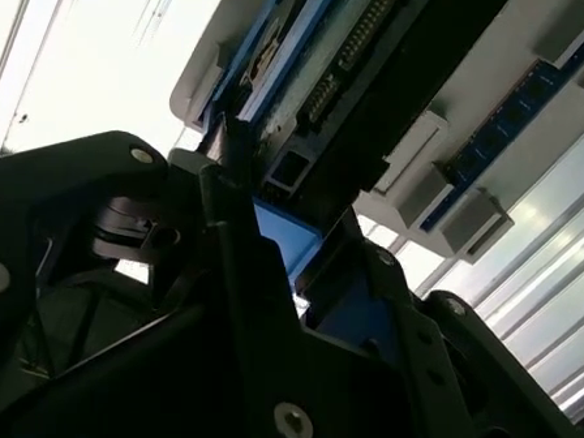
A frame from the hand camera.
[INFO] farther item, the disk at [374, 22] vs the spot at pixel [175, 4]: spot at pixel [175, 4]
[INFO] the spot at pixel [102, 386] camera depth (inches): 2.5
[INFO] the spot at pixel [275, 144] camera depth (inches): 5.0
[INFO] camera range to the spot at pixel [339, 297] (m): 0.125
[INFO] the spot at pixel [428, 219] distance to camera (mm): 301
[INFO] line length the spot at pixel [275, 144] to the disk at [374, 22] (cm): 3.5
